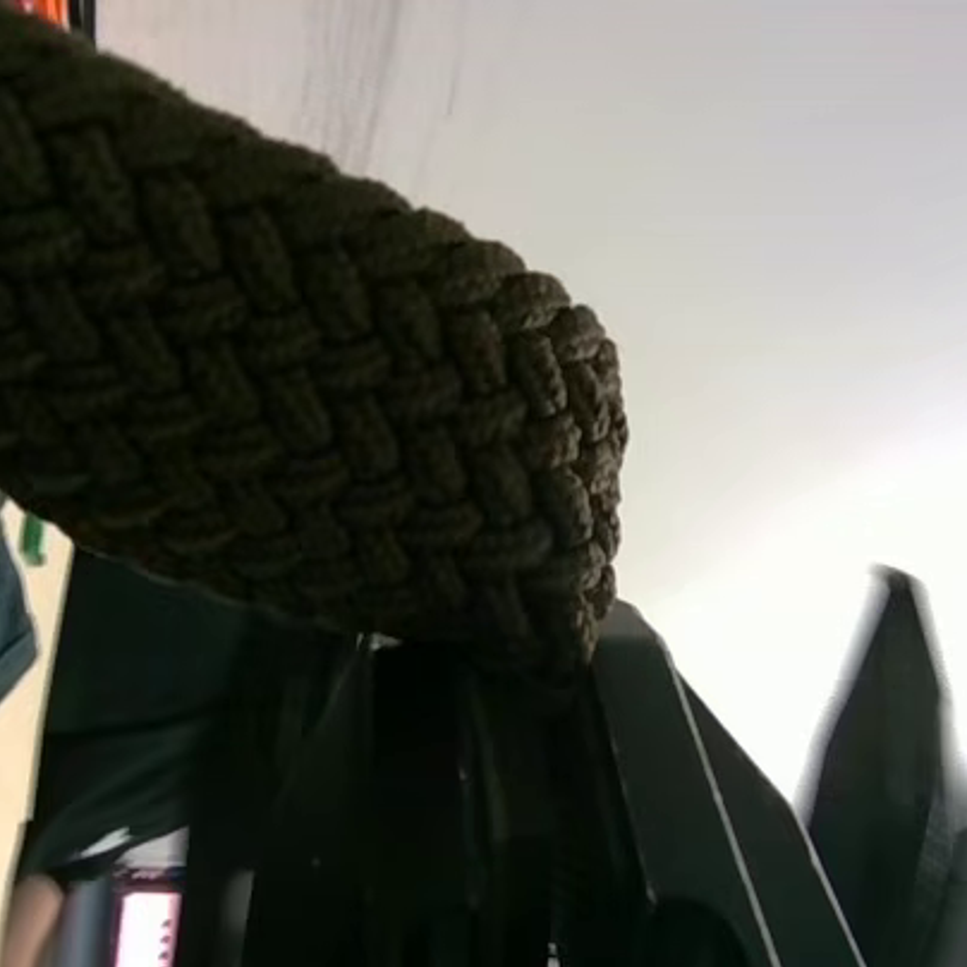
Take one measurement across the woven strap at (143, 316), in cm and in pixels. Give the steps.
Physical size ≈ 3.2 cm
Endpoints: (62, 524), (222, 117)
Apparent size = sqrt((222 - 62)^2 + (524 - 117)^2) = 437 px
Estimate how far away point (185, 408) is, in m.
0.066
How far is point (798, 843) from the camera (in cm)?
6.5
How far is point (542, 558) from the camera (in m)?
0.071
